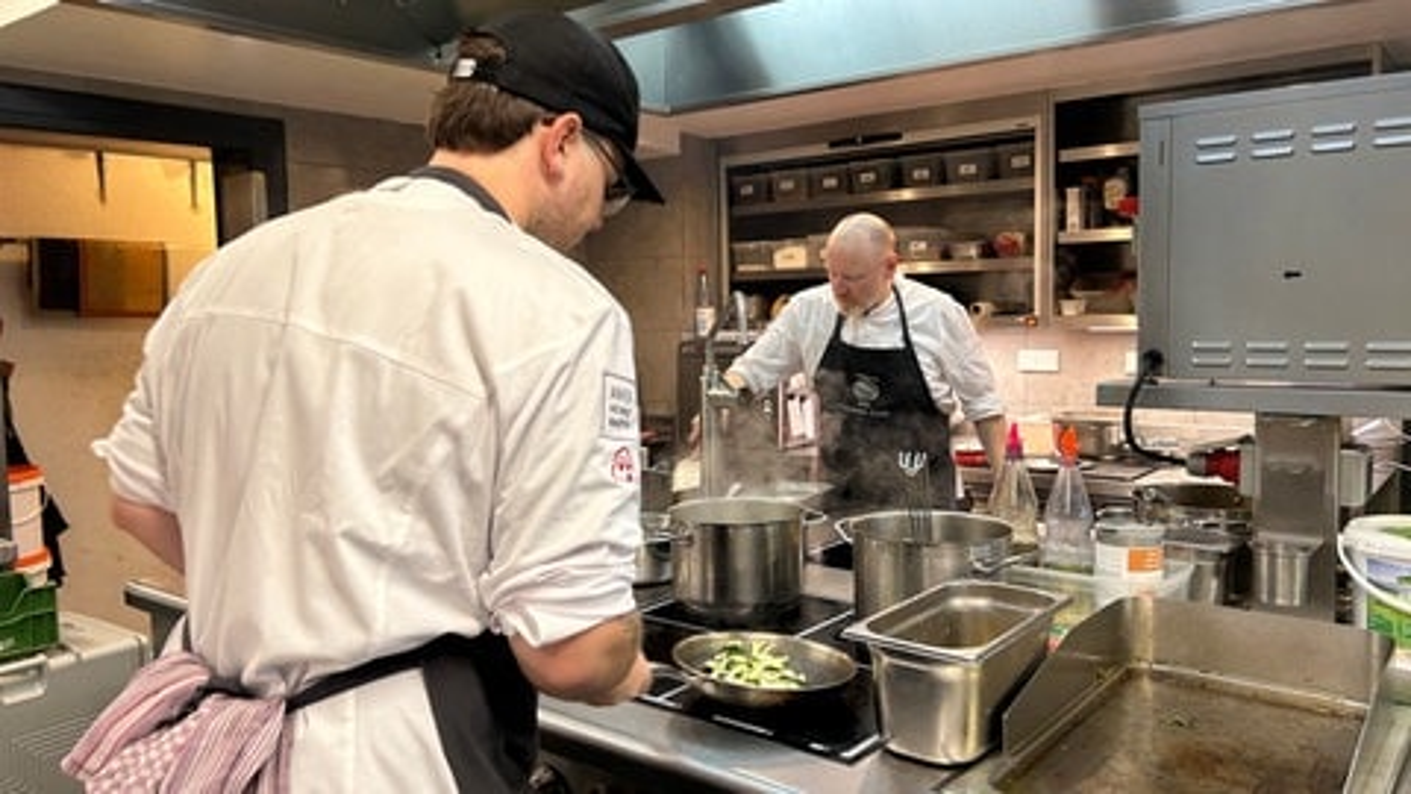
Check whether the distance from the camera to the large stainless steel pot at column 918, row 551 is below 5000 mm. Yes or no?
Yes.
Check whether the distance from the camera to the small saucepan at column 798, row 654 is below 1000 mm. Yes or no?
No.
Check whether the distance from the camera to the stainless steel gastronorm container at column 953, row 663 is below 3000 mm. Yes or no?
Yes.
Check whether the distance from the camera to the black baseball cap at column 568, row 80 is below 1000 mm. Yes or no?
No.
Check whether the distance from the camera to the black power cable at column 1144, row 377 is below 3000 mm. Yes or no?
Yes.
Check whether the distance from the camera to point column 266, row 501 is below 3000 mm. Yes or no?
Yes.
